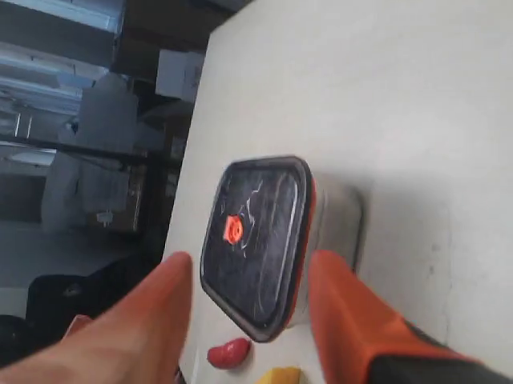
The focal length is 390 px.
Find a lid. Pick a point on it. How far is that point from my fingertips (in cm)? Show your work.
Where the fingertips would meet: pixel (253, 279), depth: about 12.0 cm
Lid: pixel (264, 199), depth: about 37.1 cm
Ahead = object depth - fingertip depth = 37.1 - 12.0 = 25.1 cm
Right of the fingertips: about 1.0 cm
Down from the fingertips: about -0.8 cm
Distance = sqrt(ahead^2 + right^2 + down^2) = sqrt(25.1^2 + 1.0^2 + (-0.8)^2) = 25.1 cm
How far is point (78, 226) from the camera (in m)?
2.186
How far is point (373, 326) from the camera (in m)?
0.078
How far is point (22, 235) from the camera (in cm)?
206.6
